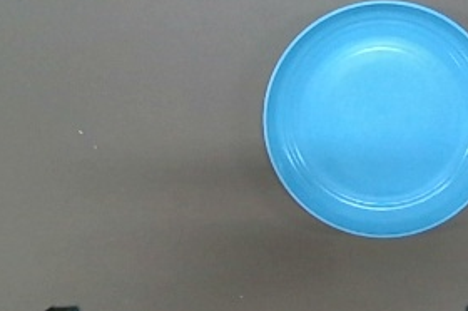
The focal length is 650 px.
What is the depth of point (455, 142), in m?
0.548
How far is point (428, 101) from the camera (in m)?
0.546
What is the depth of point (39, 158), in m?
0.567
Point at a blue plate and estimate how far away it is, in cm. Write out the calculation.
Position in the image: (383, 109)
Edge pixels: (384, 0), (384, 236)
Size in pixels = 236 - 0 = 236 px
Real size: about 19.6 cm
Distance = focal length * real size / size in pixels = 650 * 19.6 / 236 = 54.0 cm
